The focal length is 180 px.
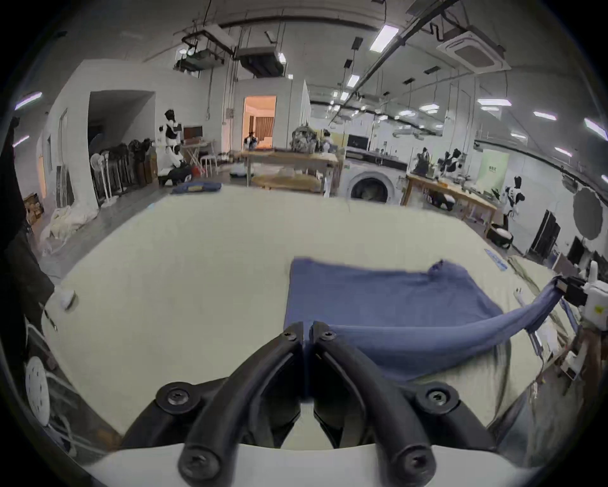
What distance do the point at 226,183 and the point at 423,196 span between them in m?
5.168

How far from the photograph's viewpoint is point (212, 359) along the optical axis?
0.238 meters

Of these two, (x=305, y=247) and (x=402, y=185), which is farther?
(x=402, y=185)

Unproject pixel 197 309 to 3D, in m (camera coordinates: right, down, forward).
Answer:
(-0.218, 0.134, 0.311)

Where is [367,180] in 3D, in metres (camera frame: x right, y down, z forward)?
(0.554, -0.552, 1.459)

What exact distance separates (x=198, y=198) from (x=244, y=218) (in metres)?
0.341

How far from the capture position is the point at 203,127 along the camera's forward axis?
449.0 cm

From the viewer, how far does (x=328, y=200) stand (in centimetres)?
94.8

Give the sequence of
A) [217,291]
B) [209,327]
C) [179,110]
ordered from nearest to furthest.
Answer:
1. [209,327]
2. [217,291]
3. [179,110]

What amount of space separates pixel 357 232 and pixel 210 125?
628.7 centimetres

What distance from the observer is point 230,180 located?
3.390 metres

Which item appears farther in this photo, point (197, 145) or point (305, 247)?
point (197, 145)

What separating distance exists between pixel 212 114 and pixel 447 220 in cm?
649.7

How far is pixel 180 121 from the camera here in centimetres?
351.5

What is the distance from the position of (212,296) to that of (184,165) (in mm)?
3734

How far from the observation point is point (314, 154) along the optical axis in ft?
5.213

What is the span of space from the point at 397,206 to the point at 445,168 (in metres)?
4.184

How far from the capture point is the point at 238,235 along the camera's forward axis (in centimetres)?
55.5

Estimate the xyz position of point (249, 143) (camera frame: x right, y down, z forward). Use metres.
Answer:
(-1.072, -1.975, 3.097)

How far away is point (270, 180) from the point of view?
1.753 m

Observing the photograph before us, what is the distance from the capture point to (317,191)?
1743 mm

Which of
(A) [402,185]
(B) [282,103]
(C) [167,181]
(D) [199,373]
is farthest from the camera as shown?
(B) [282,103]

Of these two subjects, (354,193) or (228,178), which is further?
(228,178)
